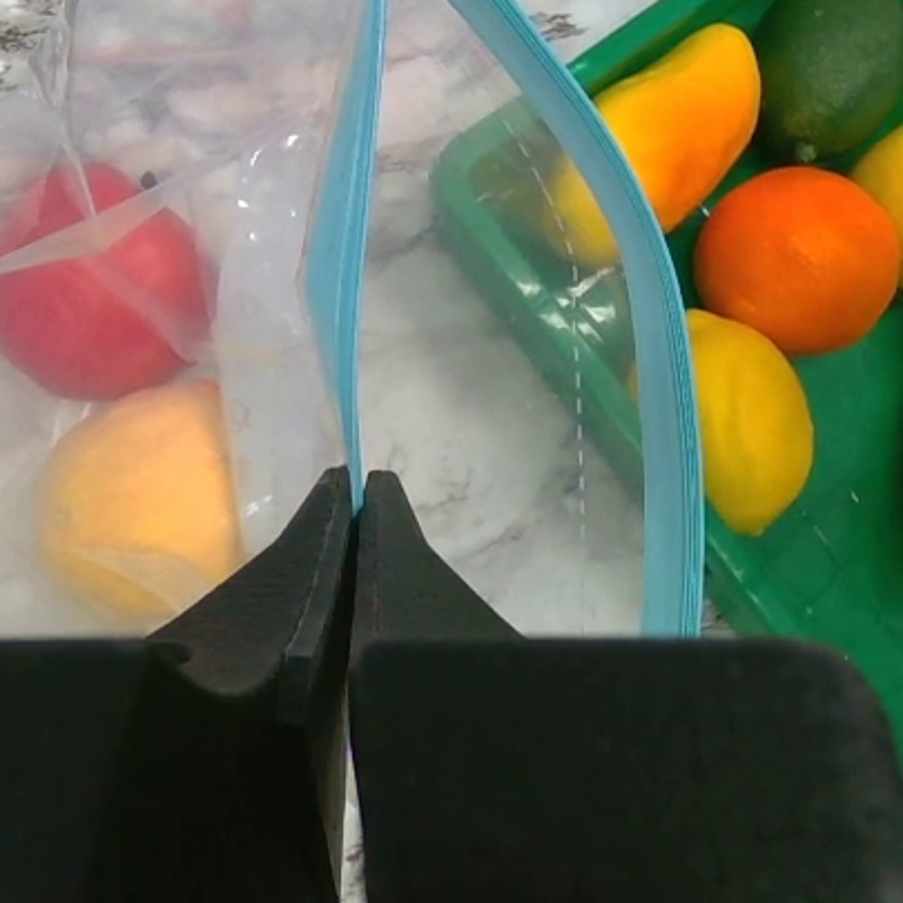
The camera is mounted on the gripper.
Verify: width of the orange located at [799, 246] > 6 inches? No
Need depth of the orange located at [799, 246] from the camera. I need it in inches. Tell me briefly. The camera sees the orange located at [799, 246] at a depth of 12.5 inches.
